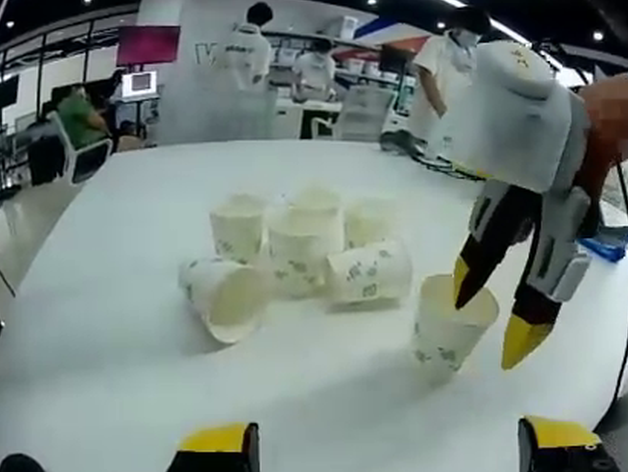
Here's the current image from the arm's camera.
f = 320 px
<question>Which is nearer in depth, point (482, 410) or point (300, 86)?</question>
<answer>Point (482, 410).</answer>
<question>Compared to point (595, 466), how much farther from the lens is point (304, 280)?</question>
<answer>0.305 m.</answer>
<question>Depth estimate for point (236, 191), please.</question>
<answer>0.646 m.</answer>
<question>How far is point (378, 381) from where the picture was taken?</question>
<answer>0.260 m.</answer>
